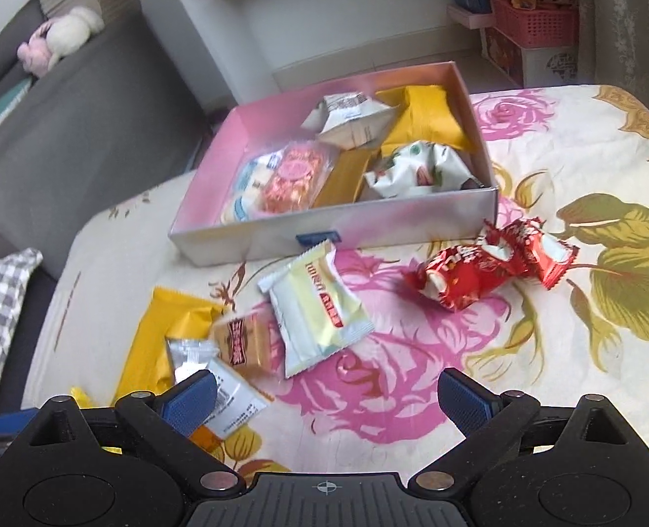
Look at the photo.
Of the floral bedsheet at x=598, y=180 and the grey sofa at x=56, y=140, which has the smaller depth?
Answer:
floral bedsheet
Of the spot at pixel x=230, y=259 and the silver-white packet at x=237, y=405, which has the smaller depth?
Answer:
silver-white packet at x=237, y=405
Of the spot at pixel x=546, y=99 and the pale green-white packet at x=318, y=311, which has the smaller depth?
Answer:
pale green-white packet at x=318, y=311
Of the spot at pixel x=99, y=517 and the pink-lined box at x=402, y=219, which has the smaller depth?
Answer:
spot at pixel x=99, y=517
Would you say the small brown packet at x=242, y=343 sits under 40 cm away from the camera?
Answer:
yes
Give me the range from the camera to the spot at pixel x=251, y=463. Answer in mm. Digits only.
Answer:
202
